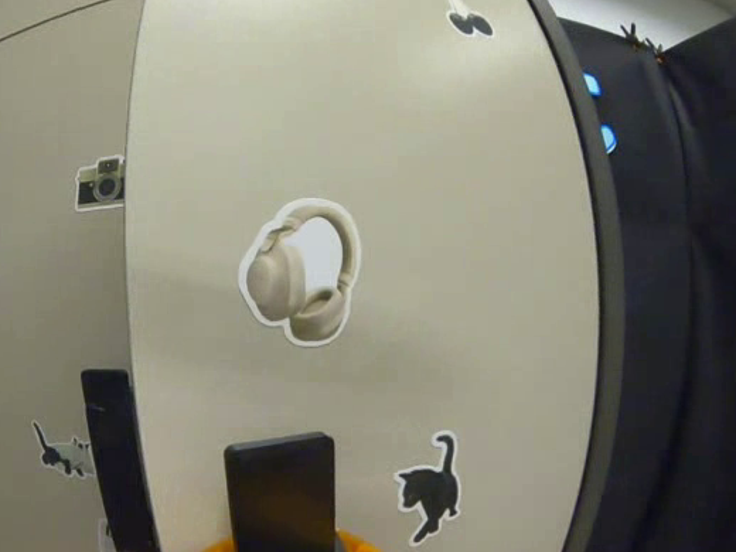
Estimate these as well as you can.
The depth at pixel 399,539 is 15.1 cm.
Relative to the camera, pixel 214,363 sits at a depth of 13.0 cm.
The camera is separated from pixel 624,436 by 61.4 cm.
From the viewpoint of this photo, pixel 350,522 is 14.4 cm away.
The 3D distance between pixel 214,363 and pixel 624,436 comes to 72.3 cm.
Seen from the camera, pixel 327,62 lies further off than pixel 217,452 by about 2.8 cm.
The depth at pixel 429,470 is 15.8 cm.
